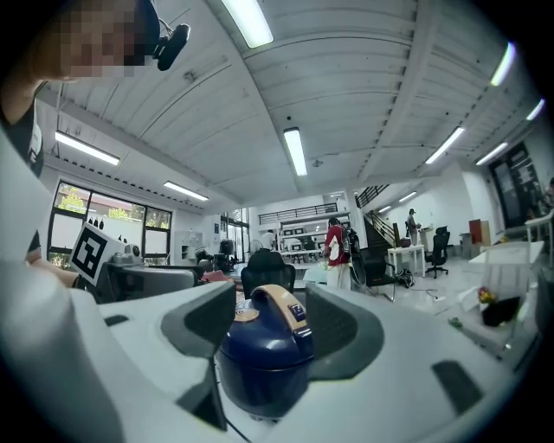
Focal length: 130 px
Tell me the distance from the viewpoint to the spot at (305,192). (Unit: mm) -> The camera is 3764 millimetres from the spot at (305,192).
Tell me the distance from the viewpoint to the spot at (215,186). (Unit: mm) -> The camera is 3217 millimetres from the spot at (215,186).
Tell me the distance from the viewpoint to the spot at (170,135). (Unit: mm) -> The camera is 1496 millimetres from the spot at (170,135).
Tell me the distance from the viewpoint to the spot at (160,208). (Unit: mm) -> The camera is 3505 millimetres from the spot at (160,208).
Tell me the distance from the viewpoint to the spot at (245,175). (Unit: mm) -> The camera is 2941 millimetres from the spot at (245,175).
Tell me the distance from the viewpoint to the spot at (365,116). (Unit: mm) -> The camera is 1392 millimetres from the spot at (365,116).
